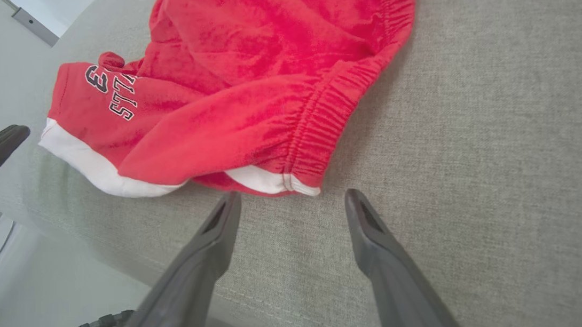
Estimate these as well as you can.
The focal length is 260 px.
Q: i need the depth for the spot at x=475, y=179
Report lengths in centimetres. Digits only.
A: 12.0
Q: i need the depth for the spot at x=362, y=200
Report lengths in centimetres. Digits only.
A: 10.1
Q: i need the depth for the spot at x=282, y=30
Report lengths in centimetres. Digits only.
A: 19.5
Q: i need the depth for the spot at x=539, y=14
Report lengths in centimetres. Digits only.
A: 14.4
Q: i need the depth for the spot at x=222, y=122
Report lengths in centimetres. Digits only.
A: 16.4
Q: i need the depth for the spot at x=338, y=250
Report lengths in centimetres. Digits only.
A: 13.2
